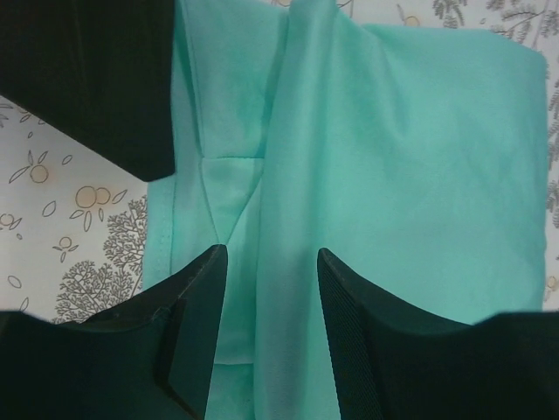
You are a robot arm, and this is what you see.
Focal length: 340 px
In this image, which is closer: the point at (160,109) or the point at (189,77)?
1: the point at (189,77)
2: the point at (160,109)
2
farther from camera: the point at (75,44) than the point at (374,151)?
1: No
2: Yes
1
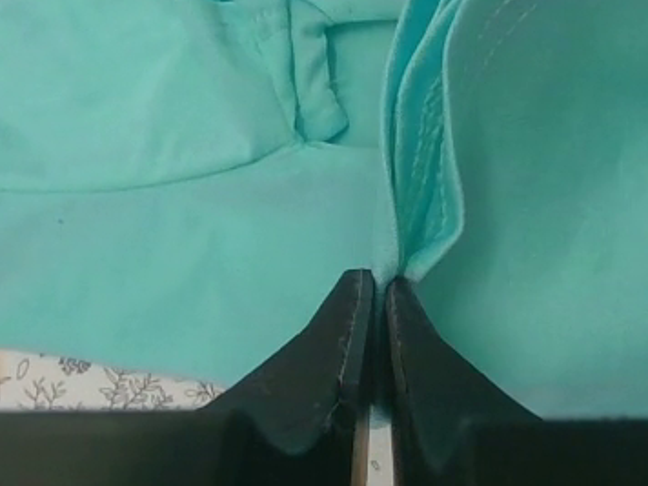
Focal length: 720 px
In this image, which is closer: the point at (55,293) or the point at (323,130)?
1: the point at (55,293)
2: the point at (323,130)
2
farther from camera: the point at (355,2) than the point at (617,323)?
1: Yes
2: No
1
